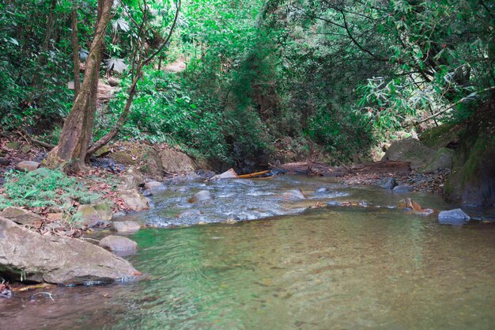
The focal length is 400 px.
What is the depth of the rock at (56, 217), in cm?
493.0
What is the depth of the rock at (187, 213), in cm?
610.2
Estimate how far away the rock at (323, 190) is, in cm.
884.4
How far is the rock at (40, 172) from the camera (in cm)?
616.0
